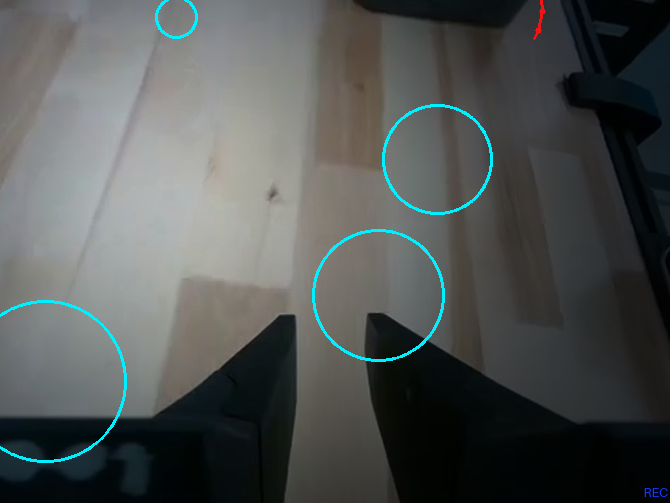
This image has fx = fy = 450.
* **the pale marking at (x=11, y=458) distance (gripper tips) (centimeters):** 8.1
